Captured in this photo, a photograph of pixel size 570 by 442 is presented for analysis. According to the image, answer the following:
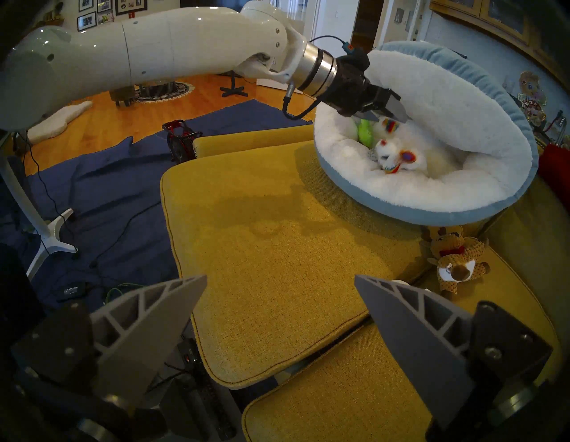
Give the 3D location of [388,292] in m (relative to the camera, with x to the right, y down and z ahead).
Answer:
(0.043, 0.029, 0.082)

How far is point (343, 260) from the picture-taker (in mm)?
410

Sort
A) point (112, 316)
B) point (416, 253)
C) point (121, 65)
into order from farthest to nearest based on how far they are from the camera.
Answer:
point (416, 253) → point (121, 65) → point (112, 316)

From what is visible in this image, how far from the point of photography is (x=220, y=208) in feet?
1.560

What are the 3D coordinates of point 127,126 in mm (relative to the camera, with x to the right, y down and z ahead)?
(-1669, -1002, 2128)

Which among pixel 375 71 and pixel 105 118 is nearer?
pixel 375 71

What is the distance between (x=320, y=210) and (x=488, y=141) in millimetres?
348

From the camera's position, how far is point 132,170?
1564mm

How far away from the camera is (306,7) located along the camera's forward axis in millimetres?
2451

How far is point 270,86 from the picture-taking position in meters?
3.319

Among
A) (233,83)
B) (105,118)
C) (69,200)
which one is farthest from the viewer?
(233,83)

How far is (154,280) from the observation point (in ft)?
3.348

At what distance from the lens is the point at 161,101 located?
265.6 cm

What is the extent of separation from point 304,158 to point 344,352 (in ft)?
1.670

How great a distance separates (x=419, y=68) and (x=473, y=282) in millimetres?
445

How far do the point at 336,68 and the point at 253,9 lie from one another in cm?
15.5

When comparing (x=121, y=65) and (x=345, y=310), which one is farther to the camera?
(x=345, y=310)

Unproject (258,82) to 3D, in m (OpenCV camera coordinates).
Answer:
(-0.370, -2.227, 3.364)

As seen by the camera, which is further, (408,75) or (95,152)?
(95,152)

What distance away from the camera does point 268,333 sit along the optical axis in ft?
1.049

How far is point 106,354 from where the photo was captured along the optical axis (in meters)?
0.049

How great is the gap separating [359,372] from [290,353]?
0.108 m

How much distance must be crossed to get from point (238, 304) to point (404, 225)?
0.404 meters
